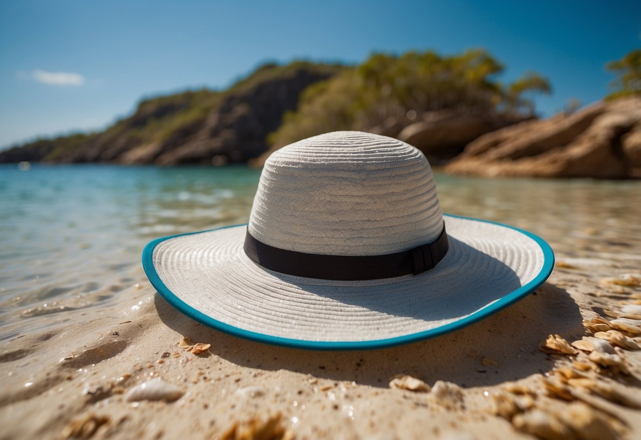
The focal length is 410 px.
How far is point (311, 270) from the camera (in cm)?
39.8
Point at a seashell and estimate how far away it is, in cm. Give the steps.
Position in the image: (154, 391)
Edge pixels: (124, 395), (184, 391)
Apparent span = sqrt((184 - 124)^2 + (395 - 391)^2) = 60 px
True span: about 4.7 cm
Distance = focal length * true span / apparent span = 410 * 4.7 / 60 = 32.1 cm
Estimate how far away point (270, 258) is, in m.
0.419
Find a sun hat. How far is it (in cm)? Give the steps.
Position in the image: (347, 253)
Edge pixels: (142, 259), (549, 247)
Apparent span = sqrt((549 - 142)^2 + (259 - 247)^2) = 407 px
True span: about 39.7 cm
Distance = focal length * true span / apparent span = 410 * 39.7 / 407 = 40.0 cm
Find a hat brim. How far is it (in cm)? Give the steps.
Position in the image: (347, 304)
Edge pixels: (158, 291), (546, 278)
Apparent span = sqrt((546 - 158)^2 + (291 - 278)^2) = 388 px
True span: about 37.2 cm
Distance = focal length * true span / apparent span = 410 * 37.2 / 388 = 39.3 cm
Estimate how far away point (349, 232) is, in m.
0.390
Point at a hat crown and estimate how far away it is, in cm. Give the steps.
Position in the image: (346, 196)
Edge pixels: (254, 199), (437, 196)
Apparent span = sqrt((437 - 254)^2 + (199 - 196)^2) = 183 px
True span: about 17.9 cm
Distance = focal length * true span / apparent span = 410 * 17.9 / 183 = 40.1 cm
